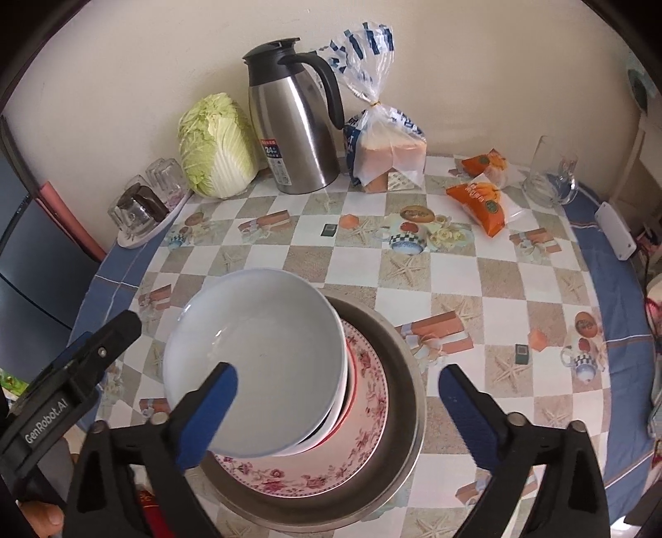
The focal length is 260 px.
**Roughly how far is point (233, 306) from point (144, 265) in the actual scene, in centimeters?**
43.2 cm.

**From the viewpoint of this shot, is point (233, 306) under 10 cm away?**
No.

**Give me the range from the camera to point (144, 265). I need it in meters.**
0.425 m.

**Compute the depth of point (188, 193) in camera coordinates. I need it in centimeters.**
51.0 cm.

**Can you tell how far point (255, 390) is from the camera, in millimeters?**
135 mm.

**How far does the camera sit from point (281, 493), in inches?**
6.2 in.

